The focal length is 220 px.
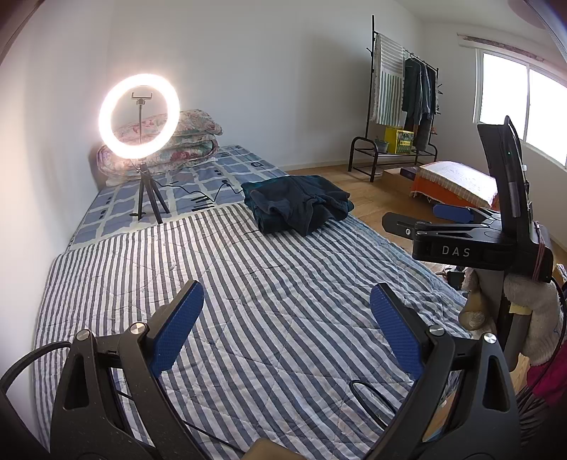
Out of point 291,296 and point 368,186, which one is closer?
point 291,296

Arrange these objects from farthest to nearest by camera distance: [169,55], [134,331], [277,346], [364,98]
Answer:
[364,98] > [169,55] > [277,346] > [134,331]

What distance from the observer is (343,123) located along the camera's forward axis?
2123mm

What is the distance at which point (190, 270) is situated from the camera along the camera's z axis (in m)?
0.456

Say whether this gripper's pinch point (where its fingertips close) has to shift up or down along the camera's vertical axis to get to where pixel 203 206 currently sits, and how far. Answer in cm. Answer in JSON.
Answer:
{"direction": "up", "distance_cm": 10.3}

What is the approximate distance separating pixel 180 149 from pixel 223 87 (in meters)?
0.714

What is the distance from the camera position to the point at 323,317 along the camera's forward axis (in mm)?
366

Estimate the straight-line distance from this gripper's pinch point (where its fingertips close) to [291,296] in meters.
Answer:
0.298

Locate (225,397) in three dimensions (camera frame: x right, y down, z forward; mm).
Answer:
(-85, 244, 229)

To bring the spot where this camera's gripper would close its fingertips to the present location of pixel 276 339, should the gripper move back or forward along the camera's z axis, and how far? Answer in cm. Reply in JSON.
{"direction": "forward", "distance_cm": 19.3}

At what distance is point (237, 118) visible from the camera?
5.173 ft

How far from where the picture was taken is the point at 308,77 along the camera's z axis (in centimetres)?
167.5

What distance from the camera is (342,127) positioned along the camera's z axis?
214.3 centimetres

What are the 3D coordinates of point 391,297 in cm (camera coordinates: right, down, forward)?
(5.4, 3.7, 9.9)

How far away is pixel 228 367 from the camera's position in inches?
10.78

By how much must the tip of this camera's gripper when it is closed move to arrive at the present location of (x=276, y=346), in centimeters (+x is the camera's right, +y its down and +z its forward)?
(-1.4, 16.0, 18.2)

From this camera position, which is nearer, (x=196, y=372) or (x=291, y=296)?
(x=196, y=372)

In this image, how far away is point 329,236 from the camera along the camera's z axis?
59.3 cm

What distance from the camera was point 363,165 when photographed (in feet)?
7.685

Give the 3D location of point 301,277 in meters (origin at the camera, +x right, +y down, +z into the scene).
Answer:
(0.035, 0.111, 0.456)

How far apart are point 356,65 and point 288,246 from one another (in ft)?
7.588

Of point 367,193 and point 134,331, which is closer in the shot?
point 134,331

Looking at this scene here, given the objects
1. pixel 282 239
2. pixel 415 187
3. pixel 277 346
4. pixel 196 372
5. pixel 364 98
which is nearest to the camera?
pixel 196 372

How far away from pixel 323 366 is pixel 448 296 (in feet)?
1.133

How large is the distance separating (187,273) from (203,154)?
3.000 feet

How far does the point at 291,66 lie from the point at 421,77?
5.067ft

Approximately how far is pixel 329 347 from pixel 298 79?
2.012 metres
